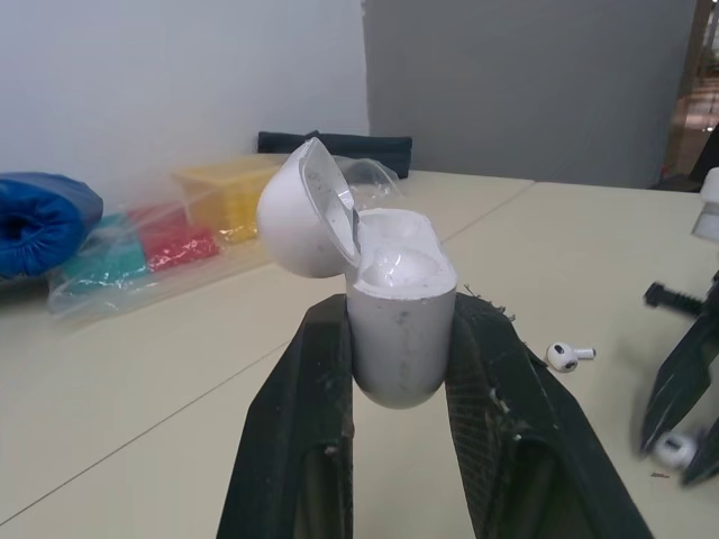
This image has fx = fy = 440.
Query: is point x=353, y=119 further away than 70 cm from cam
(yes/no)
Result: Yes.
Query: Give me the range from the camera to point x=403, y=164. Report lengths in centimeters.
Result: 75.5 cm.
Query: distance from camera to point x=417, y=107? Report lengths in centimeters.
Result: 87.9 cm.
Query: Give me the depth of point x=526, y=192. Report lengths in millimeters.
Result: 676 mm.
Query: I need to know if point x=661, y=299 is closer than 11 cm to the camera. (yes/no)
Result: No.
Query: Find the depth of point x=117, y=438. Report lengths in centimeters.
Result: 22.8 cm.
